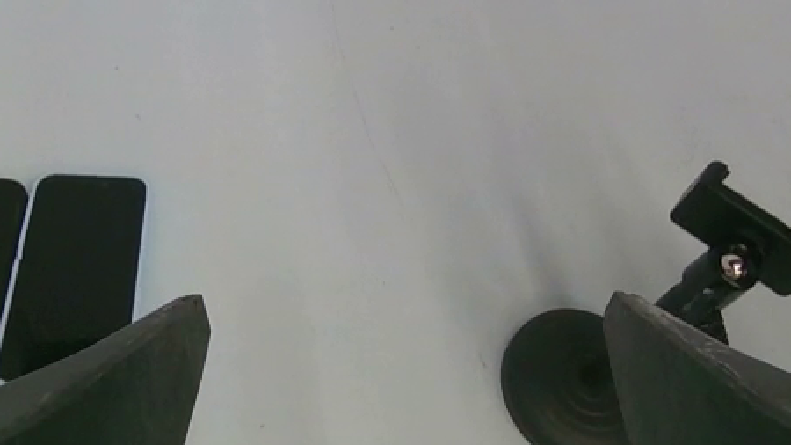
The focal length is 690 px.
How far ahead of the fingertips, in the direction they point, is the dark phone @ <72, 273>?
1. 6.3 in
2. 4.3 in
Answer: 1
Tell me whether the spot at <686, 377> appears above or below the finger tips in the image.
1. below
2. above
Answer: 1
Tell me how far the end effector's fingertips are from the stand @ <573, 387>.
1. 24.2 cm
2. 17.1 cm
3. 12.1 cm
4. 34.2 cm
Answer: 4
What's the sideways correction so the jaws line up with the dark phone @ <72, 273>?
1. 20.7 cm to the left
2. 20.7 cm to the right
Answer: 1
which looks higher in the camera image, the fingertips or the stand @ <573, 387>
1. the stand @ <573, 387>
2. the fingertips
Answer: 2
